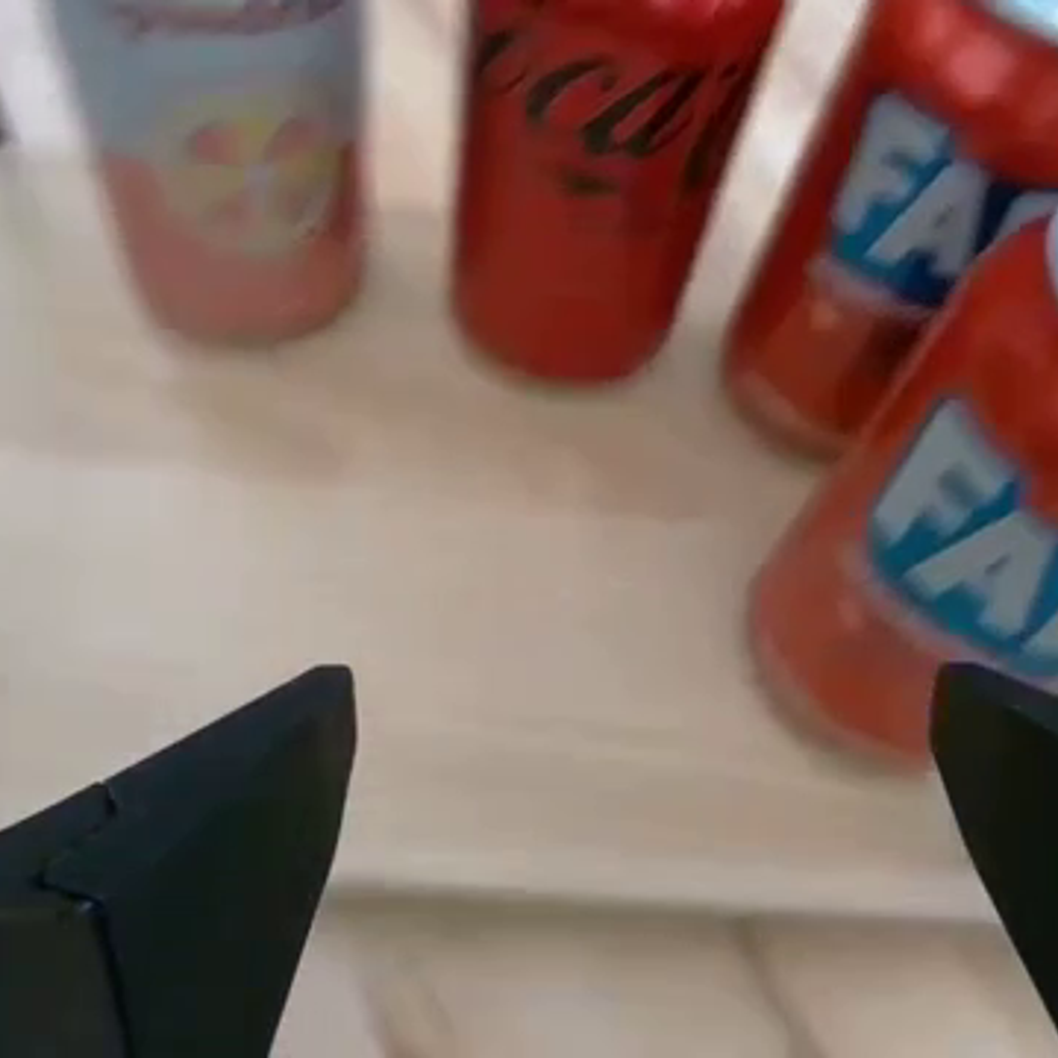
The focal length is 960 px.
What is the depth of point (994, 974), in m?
0.241
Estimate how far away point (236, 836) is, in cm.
7.6
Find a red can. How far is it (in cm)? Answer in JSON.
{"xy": [609, 77], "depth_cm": 17.6}
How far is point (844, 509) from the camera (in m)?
0.179
